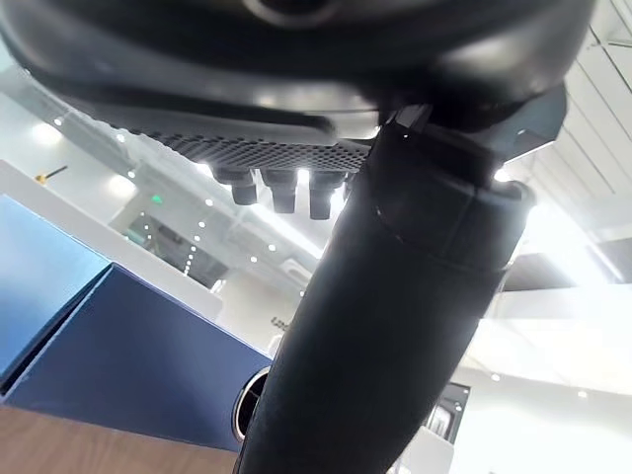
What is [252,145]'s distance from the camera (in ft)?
0.24

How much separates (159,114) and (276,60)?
2.3 centimetres

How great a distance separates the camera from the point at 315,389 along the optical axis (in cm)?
6.1

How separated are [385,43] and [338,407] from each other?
0.06 m

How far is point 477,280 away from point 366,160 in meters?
0.03

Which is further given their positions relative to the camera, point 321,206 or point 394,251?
point 321,206

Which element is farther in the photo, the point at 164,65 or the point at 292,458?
the point at 292,458

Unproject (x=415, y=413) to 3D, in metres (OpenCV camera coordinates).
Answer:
(0.019, 0.033, 0.061)

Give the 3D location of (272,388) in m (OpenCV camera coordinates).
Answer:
(-0.013, 0.032, 0.069)

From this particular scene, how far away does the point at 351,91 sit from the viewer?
1.75 inches

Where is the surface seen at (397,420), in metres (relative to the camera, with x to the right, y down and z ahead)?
(0.015, 0.035, 0.061)

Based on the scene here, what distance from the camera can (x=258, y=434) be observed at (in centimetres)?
7.6

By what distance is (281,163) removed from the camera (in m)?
0.10

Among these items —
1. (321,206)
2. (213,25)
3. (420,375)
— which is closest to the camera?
(213,25)

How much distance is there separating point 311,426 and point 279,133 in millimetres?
62

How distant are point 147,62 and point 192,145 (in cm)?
3.6

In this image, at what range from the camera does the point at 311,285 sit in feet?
0.20

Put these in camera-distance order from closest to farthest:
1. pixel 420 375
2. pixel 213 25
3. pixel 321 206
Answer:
pixel 213 25 < pixel 420 375 < pixel 321 206

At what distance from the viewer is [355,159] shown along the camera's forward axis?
9.5 cm

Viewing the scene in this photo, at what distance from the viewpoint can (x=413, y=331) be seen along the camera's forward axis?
0.05 meters

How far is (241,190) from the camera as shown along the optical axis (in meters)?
0.15

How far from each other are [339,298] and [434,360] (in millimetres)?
22

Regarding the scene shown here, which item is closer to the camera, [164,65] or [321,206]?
[164,65]
